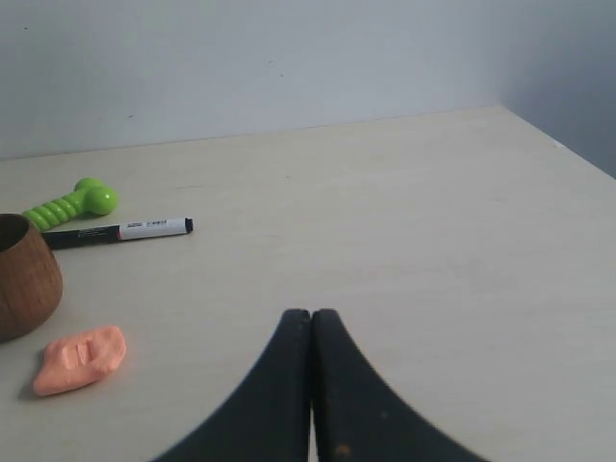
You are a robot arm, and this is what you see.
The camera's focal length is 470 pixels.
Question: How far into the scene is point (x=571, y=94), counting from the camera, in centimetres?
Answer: Its depth is about 74.1 centimetres.

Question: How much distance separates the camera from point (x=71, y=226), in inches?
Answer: Estimated at 19.9 inches.

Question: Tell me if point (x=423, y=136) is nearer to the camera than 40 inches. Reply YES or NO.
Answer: YES

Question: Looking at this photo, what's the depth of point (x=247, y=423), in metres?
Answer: It's about 0.070 metres away.

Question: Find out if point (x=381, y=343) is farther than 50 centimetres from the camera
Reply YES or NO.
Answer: NO

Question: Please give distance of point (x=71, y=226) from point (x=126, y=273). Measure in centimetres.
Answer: Around 12.0 centimetres.

